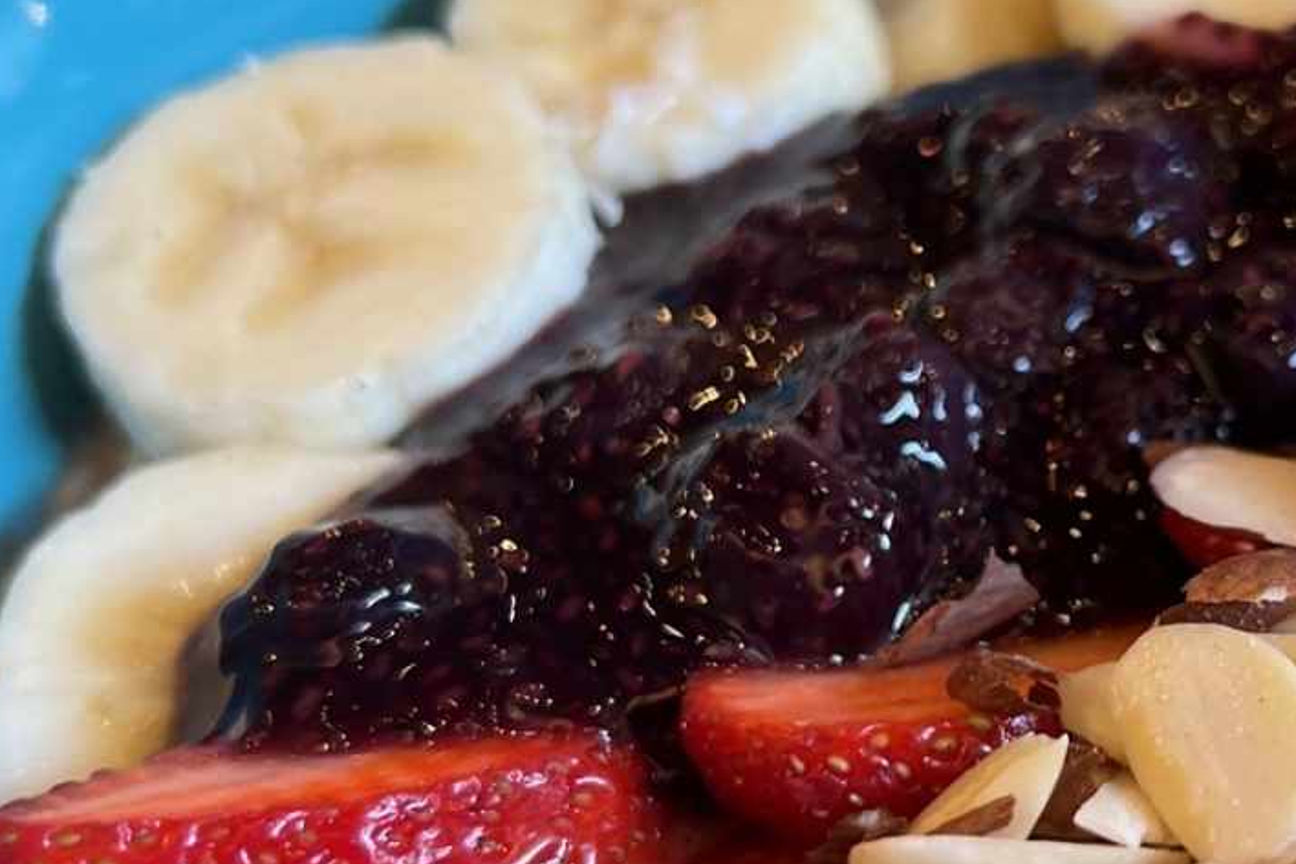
1. What's the sliced banana at (317,248)'s width?
around 0.034 meters
2. Which has the lower depth value, the blueberry compote or the sliced almond at (1004,859)?
the sliced almond
